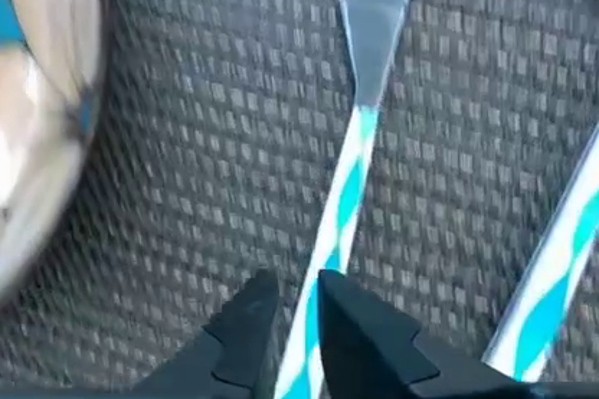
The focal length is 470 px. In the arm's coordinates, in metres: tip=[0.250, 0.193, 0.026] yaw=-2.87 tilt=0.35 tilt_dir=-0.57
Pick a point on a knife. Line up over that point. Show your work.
Knife: at (347, 200)
Spot straight below the gripper: (324, 265)
Error right in the picture ≈ 0.006 m
Error up in the picture ≈ 0.019 m
Picture right, in the arm's axes = (cos(yaw), sin(yaw)) = (cos(-2.87), sin(-2.87)) = (-0.963, -0.268)
Picture up, in the arm's axes = (-sin(yaw), cos(yaw)) = (0.268, -0.963)
Move = error right * picture right + error up * picture up = 0.006 * (-0.963, -0.268) + 0.019 * (0.268, -0.963) = (-0.001, -0.020) m
Goal = tip + move = (0.250, 0.193) + (-0.001, -0.020) = (0.249, 0.173) m
Distance to move = sqrt((-0.001)^2 + (-0.020)^2) = 0.02002 m
Already lined up (within 0.02 m)? 0.02002 >= 0.02, so no
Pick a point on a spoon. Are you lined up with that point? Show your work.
Spoon: at (598, 187)
Spot straight below the gripper: (324, 265)
Error right in the picture ≈ 0.071 m
Error up in the picture ≈ 0.024 m
Picture right, in the arm's axes = (cos(yaw), sin(yaw)) = (cos(-2.87), sin(-2.87)) = (-0.963, -0.268)
Picture up, in the arm's axes = (-sin(yaw), cos(yaw)) = (0.268, -0.963)
Move = error right * picture right + error up * picture up = 0.071 * (-0.963, -0.268) + 0.024 * (0.268, -0.963) = (-0.062, -0.042) m
Goal = tip + move = (0.250, 0.193) + (-0.062, -0.042) = (0.188, 0.151) m
Distance to move = sqrt((-0.062)^2 + (-0.042)^2) = 0.075 m
Lined up (within 0.02 m)? 0.075 >= 0.02, so no
